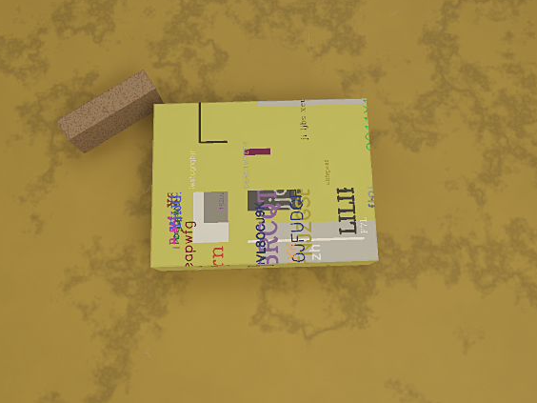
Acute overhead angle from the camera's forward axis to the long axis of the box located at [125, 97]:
57°
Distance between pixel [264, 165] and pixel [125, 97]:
3.5 inches
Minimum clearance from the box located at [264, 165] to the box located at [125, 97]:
0.3 inches
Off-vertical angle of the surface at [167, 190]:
90°
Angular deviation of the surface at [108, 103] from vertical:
90°
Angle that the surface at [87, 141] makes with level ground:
90°
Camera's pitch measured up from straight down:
13°
